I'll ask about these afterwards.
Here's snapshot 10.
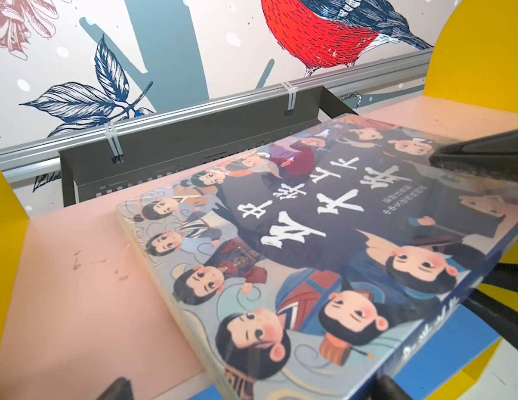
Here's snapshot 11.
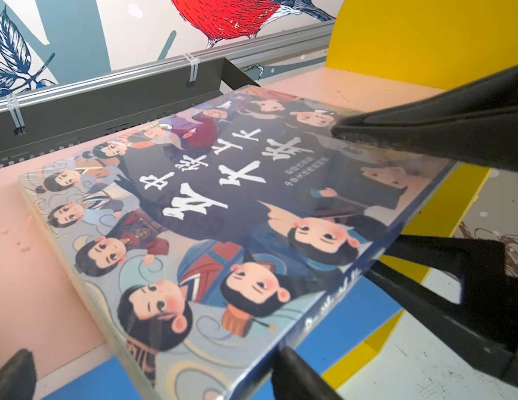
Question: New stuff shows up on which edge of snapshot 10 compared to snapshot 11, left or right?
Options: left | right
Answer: left

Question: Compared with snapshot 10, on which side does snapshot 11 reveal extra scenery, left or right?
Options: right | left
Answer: right

